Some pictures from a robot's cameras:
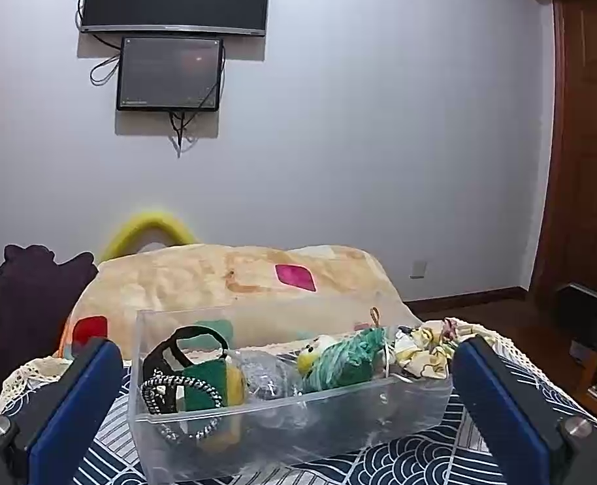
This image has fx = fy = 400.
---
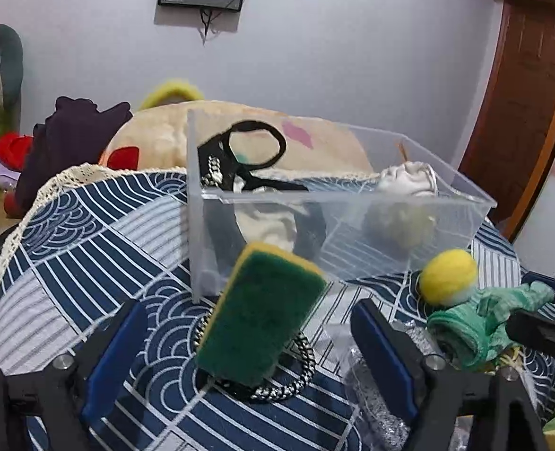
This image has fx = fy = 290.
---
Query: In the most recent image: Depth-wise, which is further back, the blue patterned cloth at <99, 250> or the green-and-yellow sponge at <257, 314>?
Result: the blue patterned cloth
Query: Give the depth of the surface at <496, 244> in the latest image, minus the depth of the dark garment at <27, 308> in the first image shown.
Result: -0.36 m
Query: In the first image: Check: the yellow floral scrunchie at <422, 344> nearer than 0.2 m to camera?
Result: no
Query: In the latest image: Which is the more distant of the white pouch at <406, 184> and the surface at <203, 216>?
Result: the white pouch at <406, 184>
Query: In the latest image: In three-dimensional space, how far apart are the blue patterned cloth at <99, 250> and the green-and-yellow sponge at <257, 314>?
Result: 0.14 m
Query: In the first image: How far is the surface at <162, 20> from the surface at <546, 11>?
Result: 2.20 m
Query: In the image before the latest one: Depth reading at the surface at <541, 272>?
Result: 2.12 m
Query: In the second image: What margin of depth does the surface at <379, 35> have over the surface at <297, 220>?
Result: 1.21 m
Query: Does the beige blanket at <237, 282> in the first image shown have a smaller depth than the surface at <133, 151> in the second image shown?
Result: no
